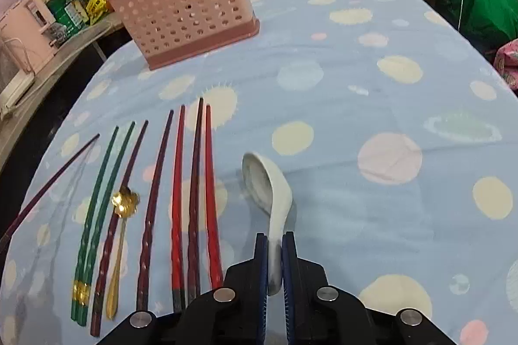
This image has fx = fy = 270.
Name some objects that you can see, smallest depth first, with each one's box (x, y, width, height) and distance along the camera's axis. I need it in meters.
- red chopstick: [136, 110, 38, 201]; 0.167 m
- red chopstick: [187, 98, 17, 206]; 0.168 m
- red chopstick: [171, 105, 15, 208]; 0.169 m
- red chopstick: [90, 121, 58, 216]; 0.171 m
- green chopstick: [77, 121, 58, 205]; 0.182 m
- green chopstick: [71, 126, 47, 195]; 0.197 m
- gold spoon: [106, 187, 33, 133]; 0.215 m

